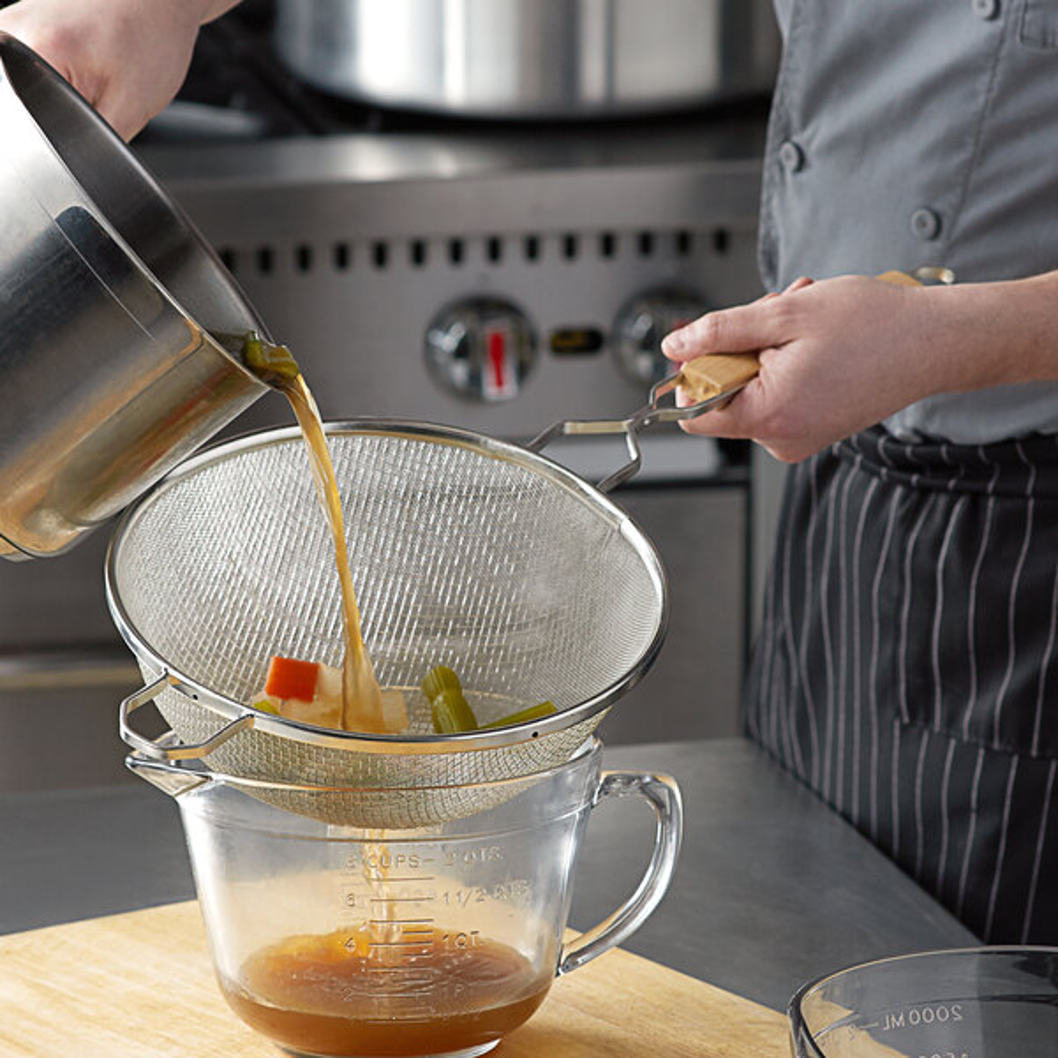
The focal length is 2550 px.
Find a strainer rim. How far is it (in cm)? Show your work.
Pixel: (401, 739)
Edge pixels: (104, 581), (665, 602)
Apparent span = sqrt((665 - 104)^2 + (602 - 581)^2) = 561 px
Actual span: about 25.1 cm
Distance = focal length * actual span / apparent span = 2550 * 25.1 / 561 = 114.1 cm
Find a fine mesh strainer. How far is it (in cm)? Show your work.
Pixel: (418, 596)
Edge pixels: (111, 612), (662, 607)
Apparent span = sqrt((662 - 111)^2 + (612 - 607)^2) = 551 px
Actual span: about 28.4 cm
Distance = focal length * actual span / apparent span = 2550 * 28.4 / 551 = 131.4 cm
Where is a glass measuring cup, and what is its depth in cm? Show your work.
Pixel: (404, 905)
Edge pixels: (208, 921), (669, 879)
Apparent span = sqrt((669 - 208)^2 + (921 - 879)^2) = 463 px
Actual span: about 20.2 cm
Distance = focal length * actual span / apparent span = 2550 * 20.2 / 463 = 111.3 cm
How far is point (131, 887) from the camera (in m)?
1.283
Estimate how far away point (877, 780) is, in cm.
150.8
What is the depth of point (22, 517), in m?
1.130
